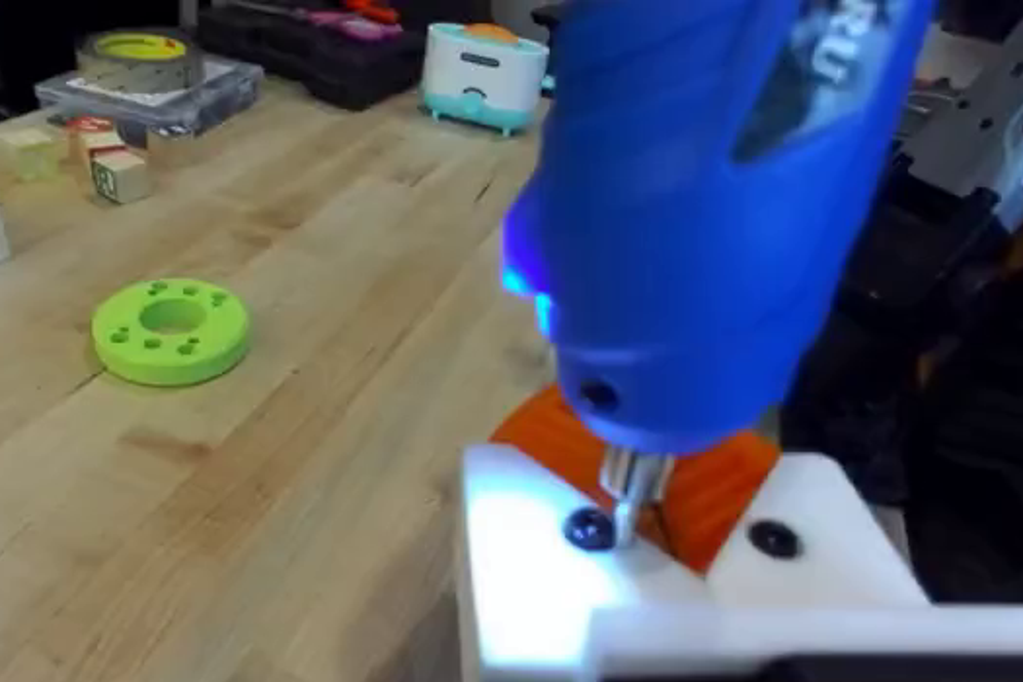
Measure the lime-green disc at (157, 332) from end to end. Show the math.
True span ≈ 8.6 cm
Endpoints: (92, 332), (248, 332)
Span in the image = 248 - 92 = 156 px
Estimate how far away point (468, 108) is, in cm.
78.8
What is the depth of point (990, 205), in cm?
37.3
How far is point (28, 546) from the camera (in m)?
0.311
